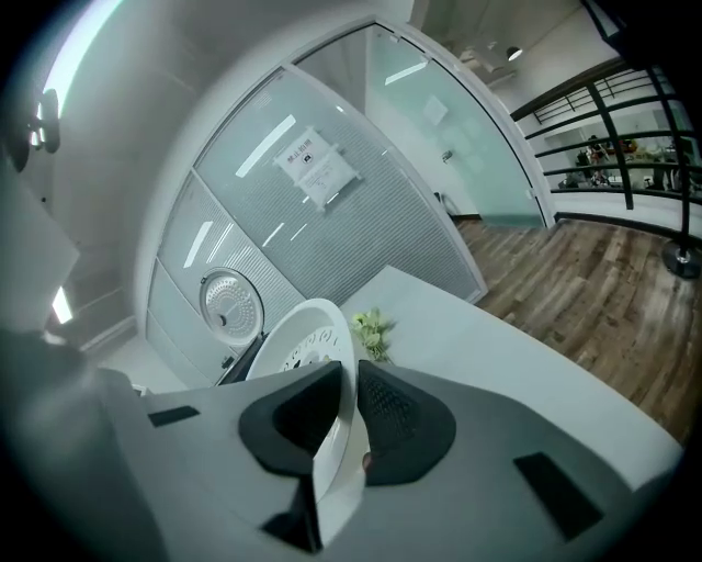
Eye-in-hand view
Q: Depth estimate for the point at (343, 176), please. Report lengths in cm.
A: ~93.4 centimeters.
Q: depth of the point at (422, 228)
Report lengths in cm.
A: ~102.3 centimeters.
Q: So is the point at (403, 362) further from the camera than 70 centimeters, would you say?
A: No.
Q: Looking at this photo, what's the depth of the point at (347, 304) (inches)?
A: ~33.2 inches.
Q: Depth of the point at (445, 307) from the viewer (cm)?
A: ~33.2 centimeters.
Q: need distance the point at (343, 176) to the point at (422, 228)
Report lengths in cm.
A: ~60.9 centimeters.
